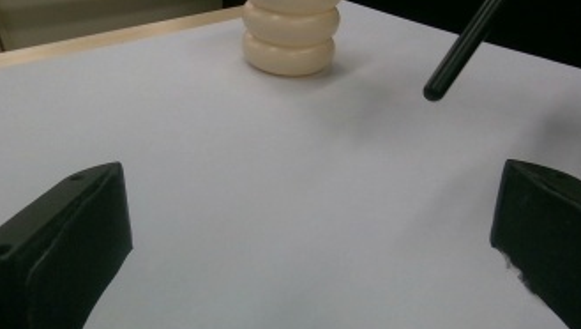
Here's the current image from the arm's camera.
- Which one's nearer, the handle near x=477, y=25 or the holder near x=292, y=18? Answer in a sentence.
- Comparing how far the handle near x=477, y=25 and the holder near x=292, y=18 are from the camera, the nearer is the handle.
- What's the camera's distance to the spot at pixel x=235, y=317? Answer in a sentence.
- In camera coordinates, the spot at pixel x=235, y=317 has a depth of 18.3 cm.
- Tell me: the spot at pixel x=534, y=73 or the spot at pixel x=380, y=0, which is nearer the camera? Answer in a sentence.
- Of the spot at pixel x=380, y=0 and the spot at pixel x=534, y=73, the one nearer the lens is the spot at pixel x=534, y=73.
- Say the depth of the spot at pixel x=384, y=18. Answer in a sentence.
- Along the camera's viewing axis, the spot at pixel x=384, y=18 is 59.7 cm out.
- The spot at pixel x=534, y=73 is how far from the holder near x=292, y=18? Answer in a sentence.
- The direct distance between the holder near x=292, y=18 and the spot at pixel x=534, y=73 works out to 31.0 cm.
